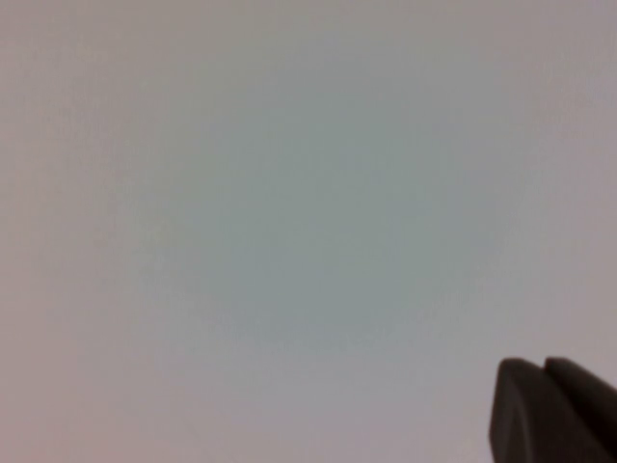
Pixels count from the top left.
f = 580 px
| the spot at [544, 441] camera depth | 86 millimeters |
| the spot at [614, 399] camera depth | 97 millimeters |
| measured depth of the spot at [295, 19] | 320 millimeters |
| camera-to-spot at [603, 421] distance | 92 millimeters |
